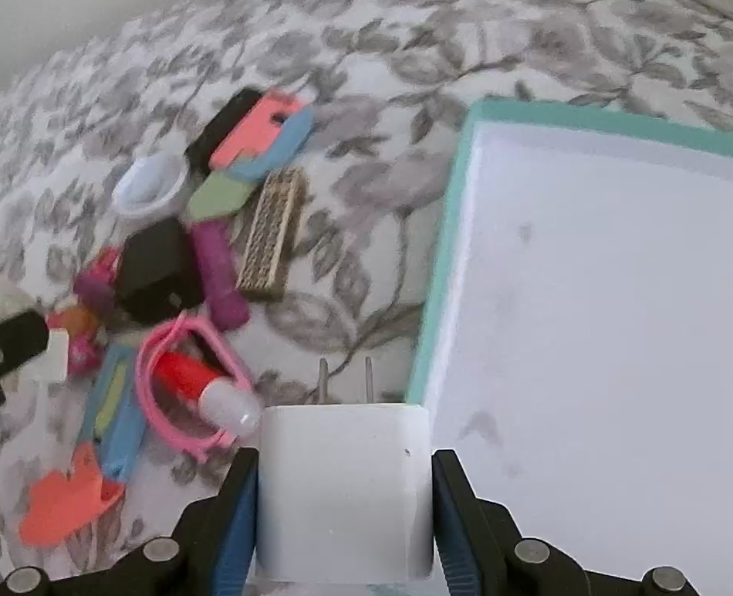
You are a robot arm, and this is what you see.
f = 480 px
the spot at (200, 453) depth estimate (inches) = 7.8
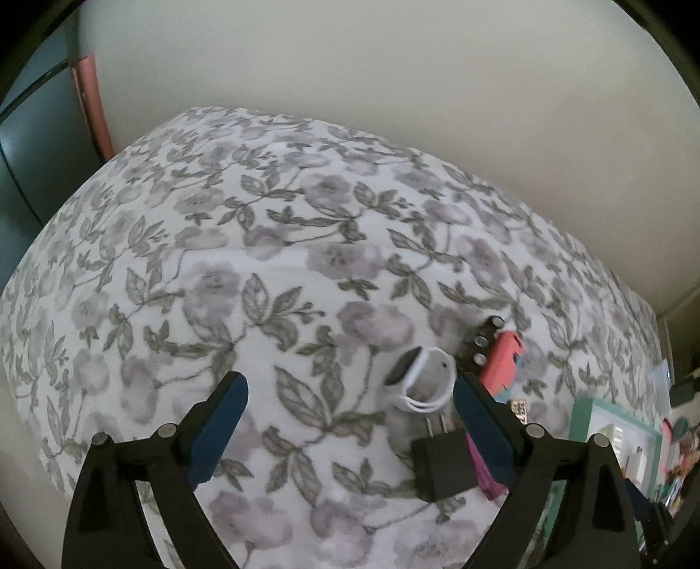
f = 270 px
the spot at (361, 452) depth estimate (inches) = 7.2
